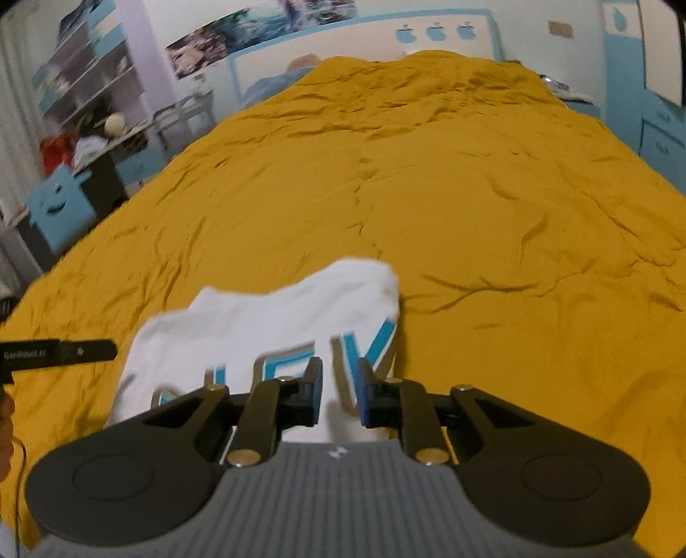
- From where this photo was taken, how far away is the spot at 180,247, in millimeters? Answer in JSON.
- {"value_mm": 525}
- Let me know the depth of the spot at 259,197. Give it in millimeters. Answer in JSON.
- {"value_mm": 603}
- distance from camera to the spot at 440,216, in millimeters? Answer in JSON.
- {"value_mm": 401}
